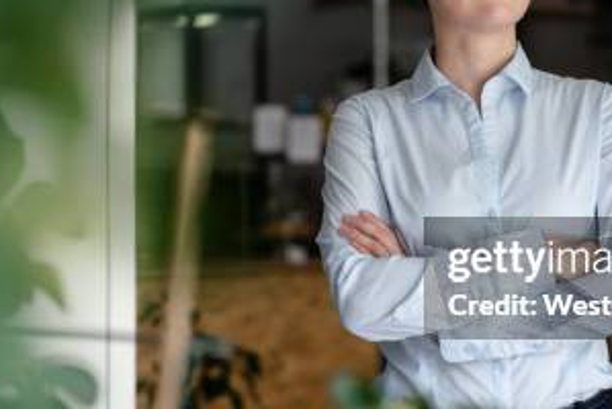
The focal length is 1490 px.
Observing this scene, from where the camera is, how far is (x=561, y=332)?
2.58m

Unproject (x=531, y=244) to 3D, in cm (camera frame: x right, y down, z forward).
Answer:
(38, 7, 255)

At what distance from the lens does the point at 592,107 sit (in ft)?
8.74

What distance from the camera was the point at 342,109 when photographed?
8.43 ft

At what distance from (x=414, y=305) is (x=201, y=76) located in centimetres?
52

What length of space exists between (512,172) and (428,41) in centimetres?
27

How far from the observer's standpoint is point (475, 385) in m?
2.46

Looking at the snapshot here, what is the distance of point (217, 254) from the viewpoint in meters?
2.29

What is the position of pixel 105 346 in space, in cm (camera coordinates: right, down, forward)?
(-27, 19, 203)

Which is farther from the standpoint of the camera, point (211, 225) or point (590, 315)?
point (590, 315)

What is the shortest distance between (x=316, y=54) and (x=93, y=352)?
1534mm

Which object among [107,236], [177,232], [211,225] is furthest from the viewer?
[211,225]

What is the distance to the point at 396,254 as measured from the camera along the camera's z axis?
2.46 m

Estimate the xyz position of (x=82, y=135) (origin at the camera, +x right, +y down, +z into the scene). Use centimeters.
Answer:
(-4, -1, 30)

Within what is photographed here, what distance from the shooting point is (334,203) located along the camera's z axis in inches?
97.1

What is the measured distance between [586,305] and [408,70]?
520 mm

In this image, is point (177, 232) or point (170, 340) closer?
point (177, 232)

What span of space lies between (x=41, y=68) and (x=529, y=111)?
230 cm

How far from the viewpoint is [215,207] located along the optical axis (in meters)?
2.28

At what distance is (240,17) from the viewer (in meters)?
1.27

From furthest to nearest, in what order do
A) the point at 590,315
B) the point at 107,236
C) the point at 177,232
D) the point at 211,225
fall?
the point at 590,315, the point at 211,225, the point at 177,232, the point at 107,236

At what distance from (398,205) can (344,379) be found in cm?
162

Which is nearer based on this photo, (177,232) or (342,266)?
(177,232)
